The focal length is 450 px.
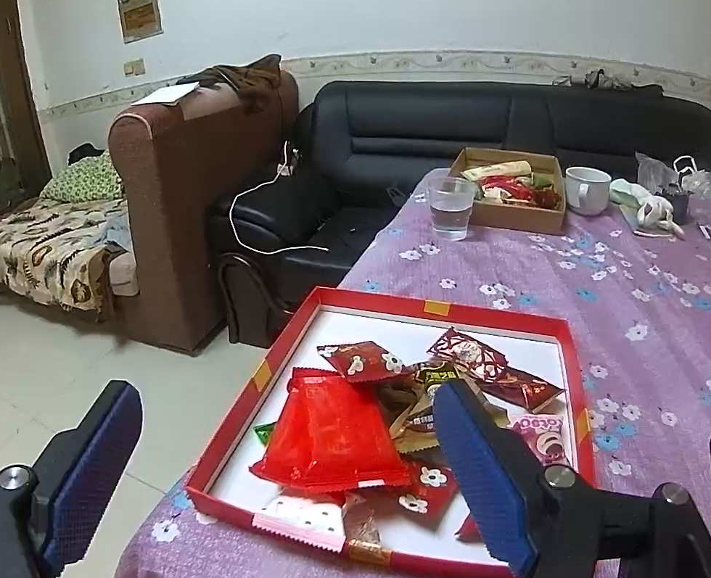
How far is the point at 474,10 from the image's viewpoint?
61.02 inches

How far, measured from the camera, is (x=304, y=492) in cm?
25.2

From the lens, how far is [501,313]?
16.53 inches

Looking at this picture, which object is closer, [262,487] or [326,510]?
[326,510]

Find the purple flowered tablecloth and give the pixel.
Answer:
[671, 297]

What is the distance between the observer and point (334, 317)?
45.7 cm

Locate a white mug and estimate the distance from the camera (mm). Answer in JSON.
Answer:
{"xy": [587, 189], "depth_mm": 645}

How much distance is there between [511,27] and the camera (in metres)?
1.543

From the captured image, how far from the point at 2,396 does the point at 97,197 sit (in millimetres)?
1182

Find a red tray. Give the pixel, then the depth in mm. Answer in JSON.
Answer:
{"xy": [424, 309], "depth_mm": 437}

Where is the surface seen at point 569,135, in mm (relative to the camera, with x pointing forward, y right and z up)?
(1468, 816, 550)

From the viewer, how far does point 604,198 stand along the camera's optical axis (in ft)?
2.186

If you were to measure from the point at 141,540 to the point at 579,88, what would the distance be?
6.247ft

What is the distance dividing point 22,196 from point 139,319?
1.887 metres

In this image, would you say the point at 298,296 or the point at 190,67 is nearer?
the point at 298,296

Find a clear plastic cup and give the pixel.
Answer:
(451, 207)

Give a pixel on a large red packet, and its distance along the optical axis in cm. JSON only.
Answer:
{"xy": [337, 434], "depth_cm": 26.8}

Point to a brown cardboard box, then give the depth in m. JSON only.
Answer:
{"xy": [512, 218], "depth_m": 0.640}

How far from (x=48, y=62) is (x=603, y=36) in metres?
3.292

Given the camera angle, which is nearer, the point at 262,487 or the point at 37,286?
the point at 262,487

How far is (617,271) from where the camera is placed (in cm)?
51.5

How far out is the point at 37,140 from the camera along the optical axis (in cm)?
248.0

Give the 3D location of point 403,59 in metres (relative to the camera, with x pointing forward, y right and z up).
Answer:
(1.746, 0.236, 0.978)
